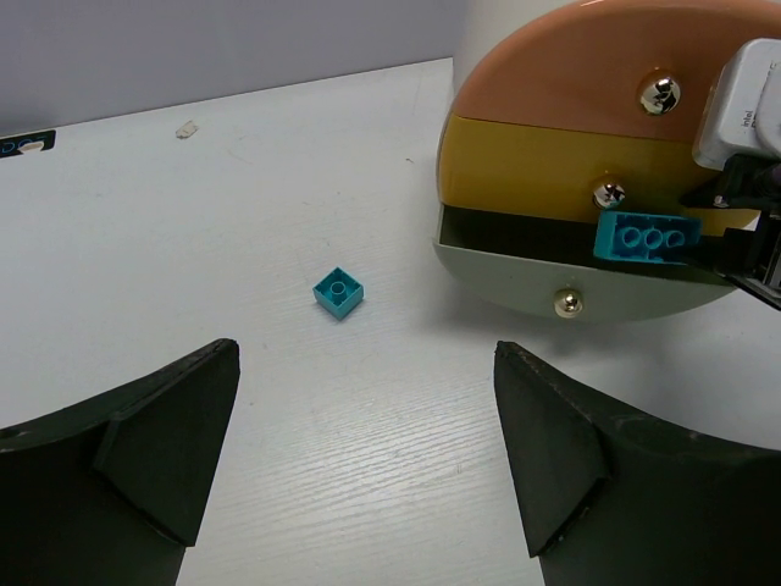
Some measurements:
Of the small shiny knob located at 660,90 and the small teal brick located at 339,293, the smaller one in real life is the small shiny knob.
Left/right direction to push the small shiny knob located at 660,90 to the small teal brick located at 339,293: left.
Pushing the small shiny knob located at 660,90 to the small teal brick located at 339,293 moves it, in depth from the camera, farther
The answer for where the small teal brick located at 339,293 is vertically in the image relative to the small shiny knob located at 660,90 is down.
